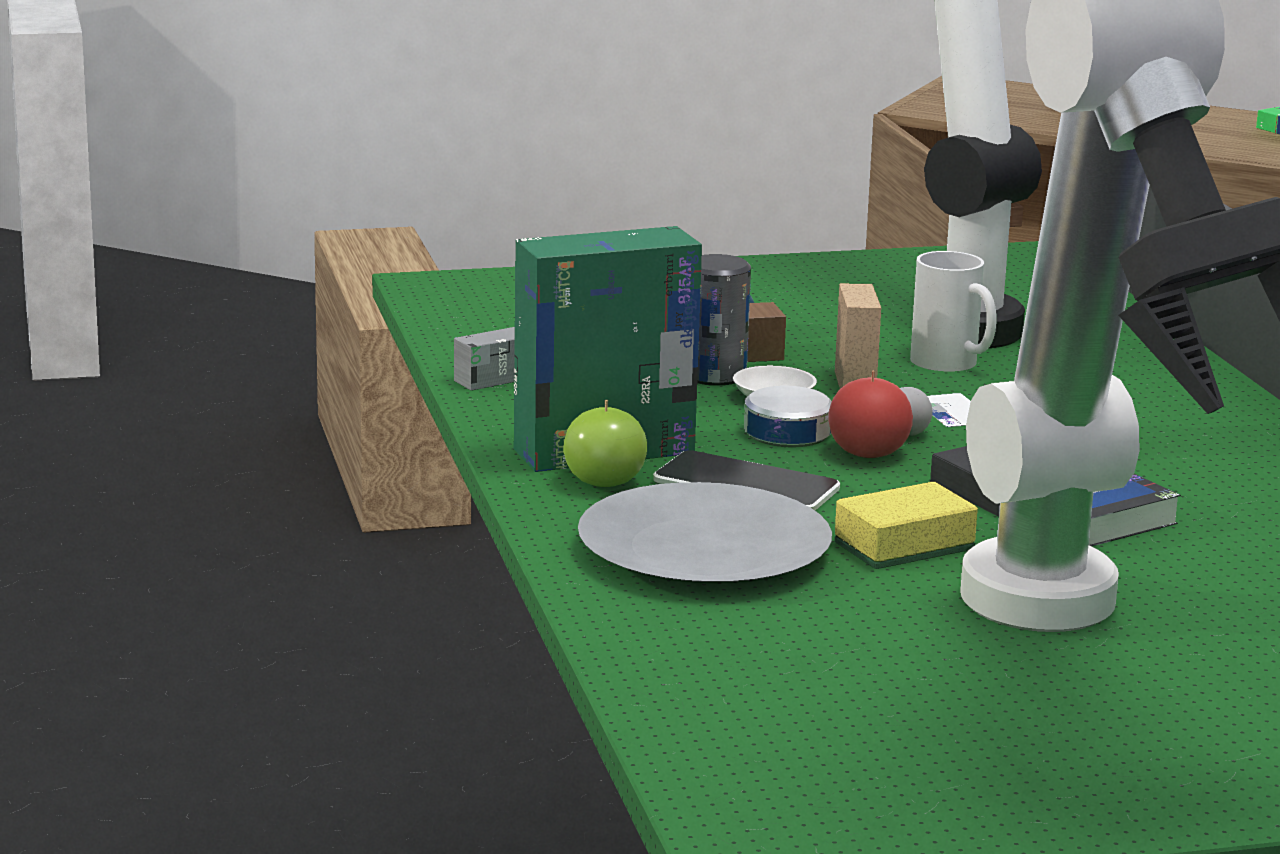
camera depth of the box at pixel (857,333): 2.6 meters
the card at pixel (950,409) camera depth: 2.6 meters
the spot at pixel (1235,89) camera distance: 4.8 meters
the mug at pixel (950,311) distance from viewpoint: 2.6 meters
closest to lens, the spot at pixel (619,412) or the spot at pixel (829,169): the spot at pixel (619,412)
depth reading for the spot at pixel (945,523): 2.2 meters
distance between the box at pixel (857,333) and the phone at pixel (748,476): 0.3 meters
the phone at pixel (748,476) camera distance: 2.3 meters
